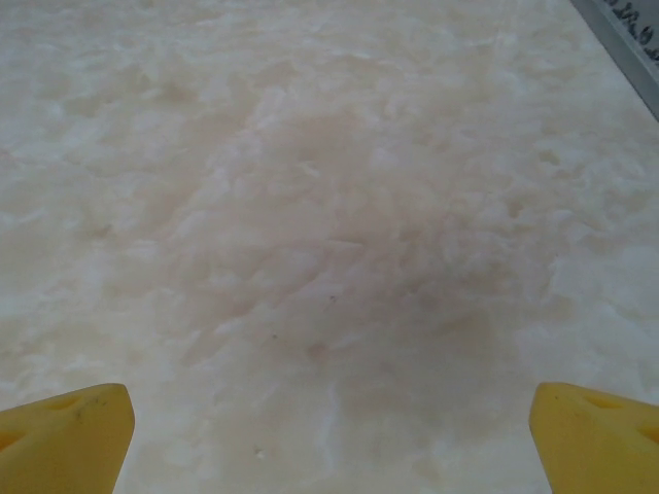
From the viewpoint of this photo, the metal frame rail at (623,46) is 13 inches away.
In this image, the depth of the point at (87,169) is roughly 12 inches.
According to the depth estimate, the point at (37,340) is 9 inches from the camera.
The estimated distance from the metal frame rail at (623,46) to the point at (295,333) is 14 inches.
